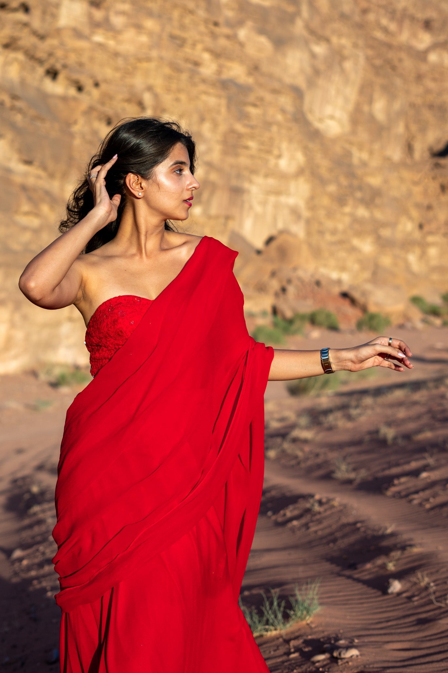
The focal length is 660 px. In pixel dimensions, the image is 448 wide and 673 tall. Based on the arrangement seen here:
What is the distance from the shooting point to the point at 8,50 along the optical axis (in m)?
15.4

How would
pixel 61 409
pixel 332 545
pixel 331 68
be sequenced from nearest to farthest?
pixel 332 545, pixel 61 409, pixel 331 68

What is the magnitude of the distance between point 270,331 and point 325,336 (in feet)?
9.81

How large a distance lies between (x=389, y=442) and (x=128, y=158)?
5879 mm

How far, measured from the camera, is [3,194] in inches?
545

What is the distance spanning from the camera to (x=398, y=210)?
38.6 metres

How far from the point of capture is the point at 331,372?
7.34 feet

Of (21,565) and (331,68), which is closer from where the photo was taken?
(21,565)

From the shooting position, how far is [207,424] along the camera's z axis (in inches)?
82.8

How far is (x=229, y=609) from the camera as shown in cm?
209

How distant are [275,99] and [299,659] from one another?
26.9m

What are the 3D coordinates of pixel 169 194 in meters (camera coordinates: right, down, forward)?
(-0.19, -0.49, 2.28)

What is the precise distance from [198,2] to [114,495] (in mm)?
25782

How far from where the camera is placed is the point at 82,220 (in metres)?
2.07

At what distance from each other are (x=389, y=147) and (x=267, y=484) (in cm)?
3798

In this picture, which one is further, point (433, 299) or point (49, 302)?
point (433, 299)

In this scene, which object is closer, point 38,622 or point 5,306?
point 38,622

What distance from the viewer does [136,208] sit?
2.33m

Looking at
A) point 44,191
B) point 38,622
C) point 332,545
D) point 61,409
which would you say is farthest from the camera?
point 44,191

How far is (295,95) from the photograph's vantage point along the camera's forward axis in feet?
97.3

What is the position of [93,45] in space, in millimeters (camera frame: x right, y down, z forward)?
(-3806, -8511, 19209)

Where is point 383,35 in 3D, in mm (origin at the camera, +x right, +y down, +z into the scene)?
(10993, -20672, 45661)

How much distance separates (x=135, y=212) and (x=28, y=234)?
1244 centimetres
